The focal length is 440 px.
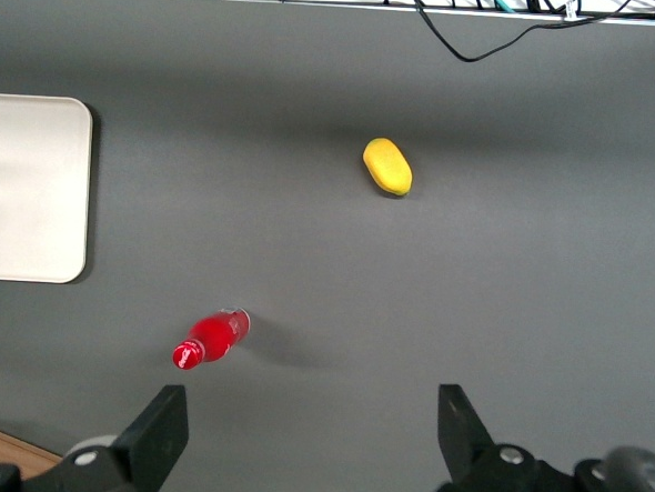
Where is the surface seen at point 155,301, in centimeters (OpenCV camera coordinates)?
(-24.9, 8.1, 64.8)

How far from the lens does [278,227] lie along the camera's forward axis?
637mm

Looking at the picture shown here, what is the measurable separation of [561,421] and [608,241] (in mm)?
269

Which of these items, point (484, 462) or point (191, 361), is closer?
point (484, 462)

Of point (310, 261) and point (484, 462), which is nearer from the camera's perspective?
point (484, 462)

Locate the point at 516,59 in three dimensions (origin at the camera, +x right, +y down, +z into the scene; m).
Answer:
(0.269, -0.265, 0.621)

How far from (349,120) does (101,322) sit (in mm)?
465

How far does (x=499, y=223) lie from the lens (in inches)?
24.57

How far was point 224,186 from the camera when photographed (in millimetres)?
638

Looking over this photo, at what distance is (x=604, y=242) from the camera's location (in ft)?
2.04

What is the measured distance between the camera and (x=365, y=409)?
2.114 feet

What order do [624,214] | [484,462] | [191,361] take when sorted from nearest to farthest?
[484,462]
[191,361]
[624,214]

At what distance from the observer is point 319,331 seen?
640 millimetres

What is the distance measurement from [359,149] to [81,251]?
42.7cm

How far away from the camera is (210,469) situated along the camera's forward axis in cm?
66.4

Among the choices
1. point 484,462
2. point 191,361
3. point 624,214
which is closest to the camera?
point 484,462

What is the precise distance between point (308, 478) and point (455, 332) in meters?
0.31

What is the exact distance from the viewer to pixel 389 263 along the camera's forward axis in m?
0.63

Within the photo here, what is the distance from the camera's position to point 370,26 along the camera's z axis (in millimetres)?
627

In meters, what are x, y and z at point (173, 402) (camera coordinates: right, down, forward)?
(-0.045, 0.046, 0.132)

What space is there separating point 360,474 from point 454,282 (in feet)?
1.03

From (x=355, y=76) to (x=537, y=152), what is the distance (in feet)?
0.92

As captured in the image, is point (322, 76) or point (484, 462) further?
point (322, 76)
